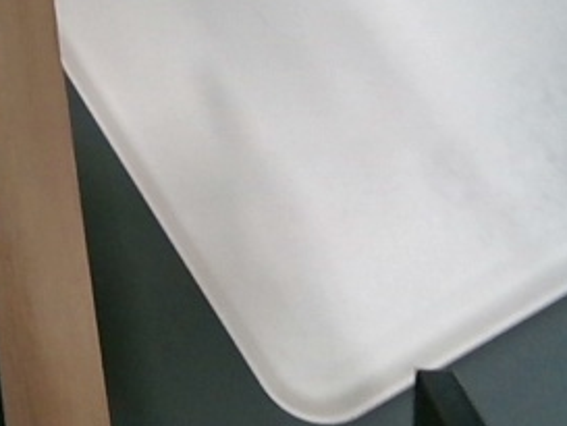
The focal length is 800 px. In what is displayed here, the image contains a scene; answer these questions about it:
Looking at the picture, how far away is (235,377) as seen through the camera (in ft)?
1.423

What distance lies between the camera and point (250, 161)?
1.355 feet

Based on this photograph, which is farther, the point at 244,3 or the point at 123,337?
the point at 123,337

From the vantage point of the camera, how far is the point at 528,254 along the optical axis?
0.381 metres

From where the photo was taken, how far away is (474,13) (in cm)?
37.2

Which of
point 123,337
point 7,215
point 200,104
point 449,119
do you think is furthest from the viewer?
point 123,337

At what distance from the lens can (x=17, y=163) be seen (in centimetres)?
21.5

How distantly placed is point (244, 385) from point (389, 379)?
7.7 centimetres

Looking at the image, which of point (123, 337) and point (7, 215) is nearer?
point (7, 215)

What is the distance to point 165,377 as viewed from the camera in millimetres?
446

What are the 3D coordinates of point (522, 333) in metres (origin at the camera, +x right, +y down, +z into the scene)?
(0.109, 0.054, 0.388)

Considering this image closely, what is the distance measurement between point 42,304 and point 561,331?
255 mm

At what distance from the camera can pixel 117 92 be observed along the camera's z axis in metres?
0.429

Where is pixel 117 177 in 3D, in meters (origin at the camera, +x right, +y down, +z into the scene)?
(-0.092, -0.020, 0.438)

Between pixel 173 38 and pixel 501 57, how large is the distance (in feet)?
0.544

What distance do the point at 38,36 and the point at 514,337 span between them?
0.861ft

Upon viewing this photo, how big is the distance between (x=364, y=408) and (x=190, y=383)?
9.5cm

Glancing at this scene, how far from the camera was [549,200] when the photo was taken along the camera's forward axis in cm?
37.5

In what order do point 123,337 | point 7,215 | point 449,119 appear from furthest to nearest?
point 123,337 → point 449,119 → point 7,215

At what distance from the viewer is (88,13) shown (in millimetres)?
427

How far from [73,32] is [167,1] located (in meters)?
0.059

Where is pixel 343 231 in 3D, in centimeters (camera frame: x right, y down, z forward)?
(2.9, 0.8, 40.4)
